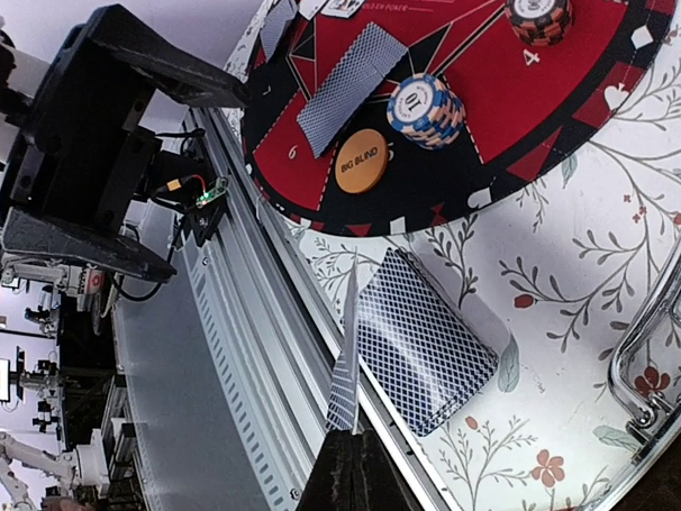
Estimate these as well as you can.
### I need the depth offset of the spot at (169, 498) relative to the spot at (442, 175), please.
23.6 centimeters

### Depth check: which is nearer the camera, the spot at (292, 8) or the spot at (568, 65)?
the spot at (568, 65)

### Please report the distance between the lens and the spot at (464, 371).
17.1 centimeters

